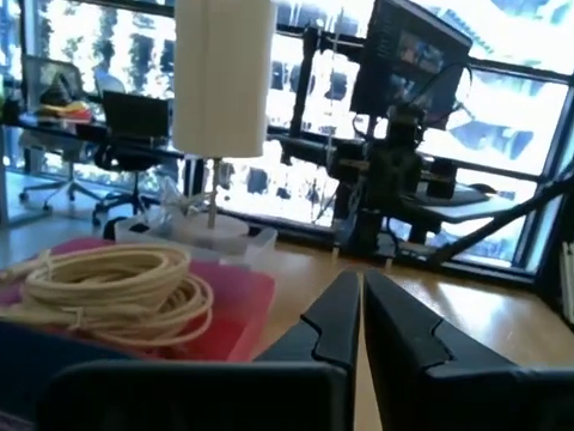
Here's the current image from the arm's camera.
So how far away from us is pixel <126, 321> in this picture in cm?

Roughly 34.7 cm

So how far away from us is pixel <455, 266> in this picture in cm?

Roughly 74.1 cm

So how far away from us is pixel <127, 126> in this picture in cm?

Roughly 223.0 cm

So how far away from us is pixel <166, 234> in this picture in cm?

Roughly 67.5 cm

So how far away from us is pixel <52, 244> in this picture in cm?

Roughly 259.7 cm

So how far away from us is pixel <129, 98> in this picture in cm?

Roughly 223.8 cm

